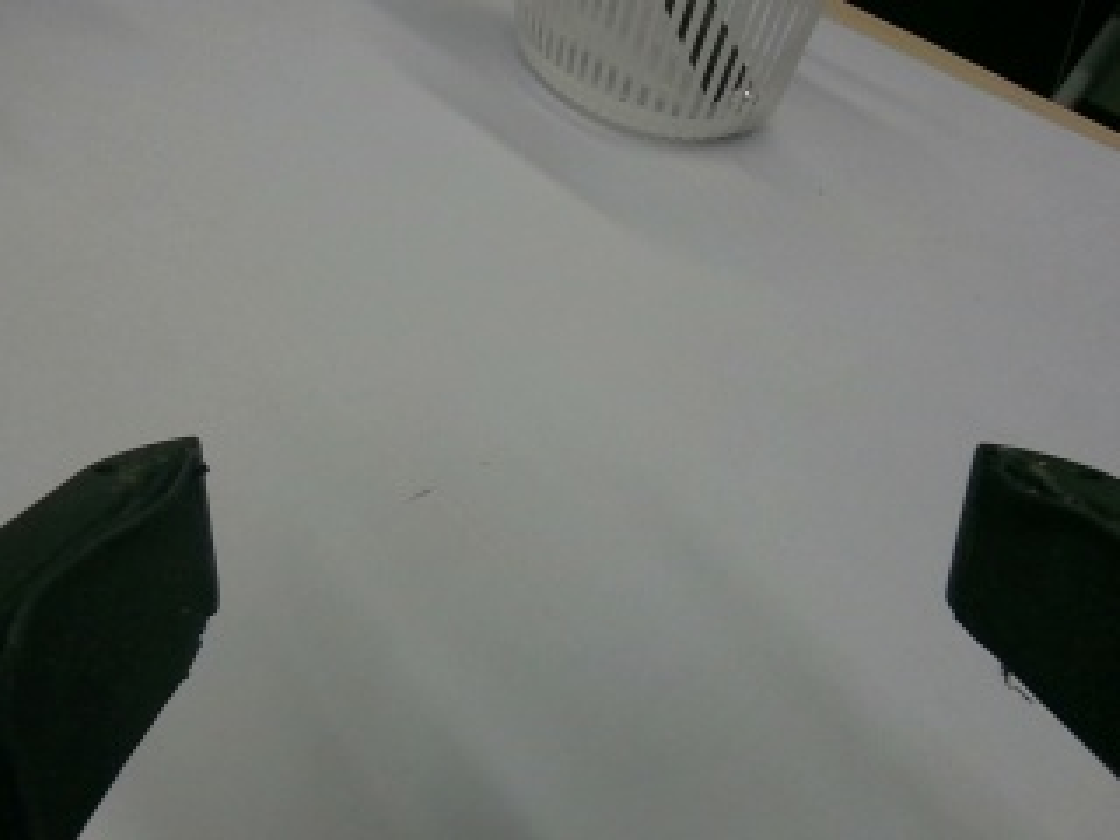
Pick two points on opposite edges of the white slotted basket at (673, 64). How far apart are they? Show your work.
Actual size ≈ 10.4 cm
Edges: (537, 70), (792, 70)
Size in the image = 792 - 537 = 255 px
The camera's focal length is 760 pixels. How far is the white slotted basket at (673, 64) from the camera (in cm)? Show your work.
Distance = focal length × actual size / size in the image = 760 × 10.4 / 255 = 31.0 cm
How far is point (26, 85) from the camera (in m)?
0.28
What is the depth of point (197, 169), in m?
0.26
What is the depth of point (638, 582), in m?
0.18
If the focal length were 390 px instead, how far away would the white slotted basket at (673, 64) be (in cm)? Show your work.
Distance = focal length × actual size / size in the image = 390 × 10.4 / 255 = 15.9 cm
